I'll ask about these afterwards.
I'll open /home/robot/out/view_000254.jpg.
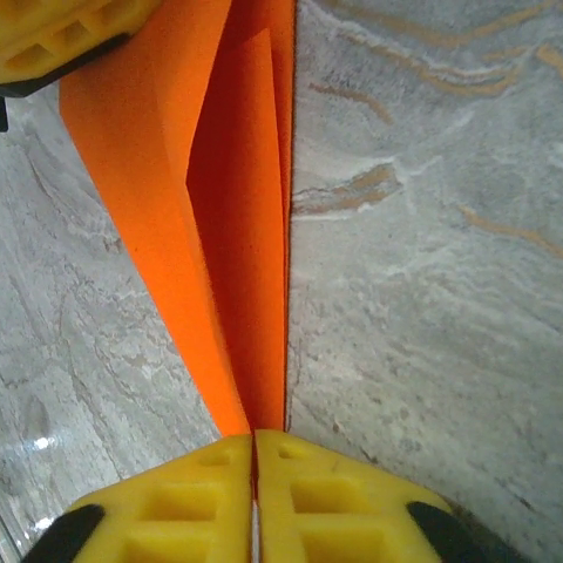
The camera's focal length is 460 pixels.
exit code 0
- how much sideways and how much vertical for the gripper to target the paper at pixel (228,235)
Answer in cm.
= left: 0.6 and up: 4.0
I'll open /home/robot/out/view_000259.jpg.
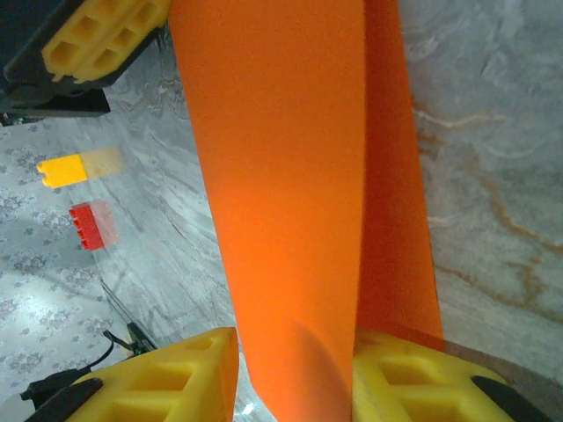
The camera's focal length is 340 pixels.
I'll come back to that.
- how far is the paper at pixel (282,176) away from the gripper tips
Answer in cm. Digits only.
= 5.0
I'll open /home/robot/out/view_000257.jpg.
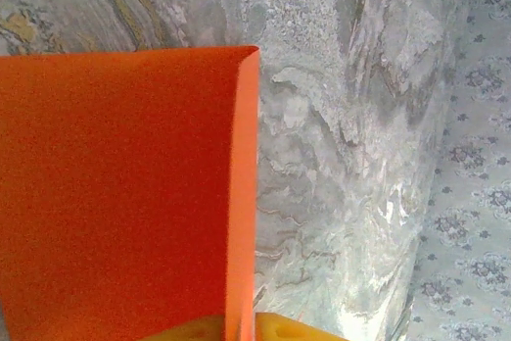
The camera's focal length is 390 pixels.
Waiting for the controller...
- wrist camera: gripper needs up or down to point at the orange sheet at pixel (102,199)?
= up
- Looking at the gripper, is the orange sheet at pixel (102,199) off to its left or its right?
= left
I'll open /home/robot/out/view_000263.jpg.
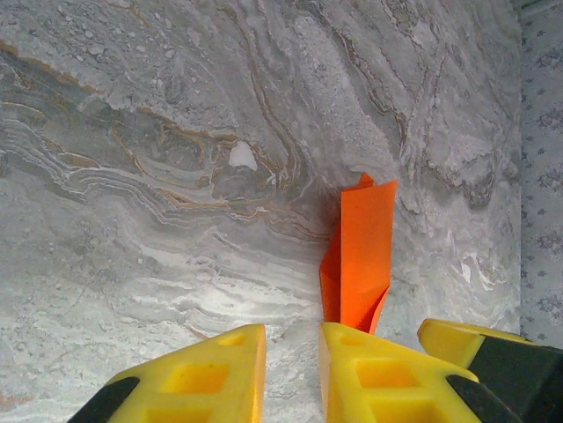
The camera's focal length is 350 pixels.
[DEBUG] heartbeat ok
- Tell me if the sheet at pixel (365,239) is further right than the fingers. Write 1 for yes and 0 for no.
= 1
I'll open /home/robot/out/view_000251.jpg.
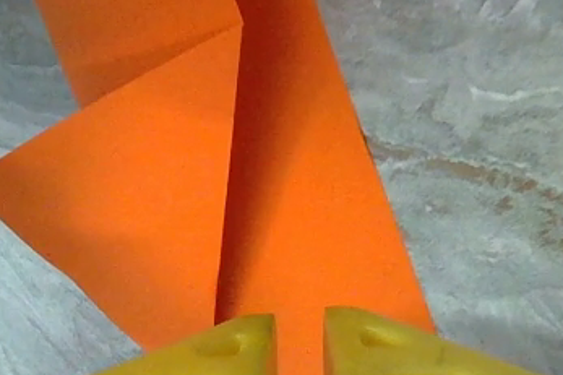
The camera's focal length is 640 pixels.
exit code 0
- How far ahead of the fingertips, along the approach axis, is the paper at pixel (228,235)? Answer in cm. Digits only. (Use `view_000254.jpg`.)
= 2.2
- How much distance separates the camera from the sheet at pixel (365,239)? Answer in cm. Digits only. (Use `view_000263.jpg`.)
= 27.7
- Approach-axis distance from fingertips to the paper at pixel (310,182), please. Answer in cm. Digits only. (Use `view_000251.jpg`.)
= 3.9
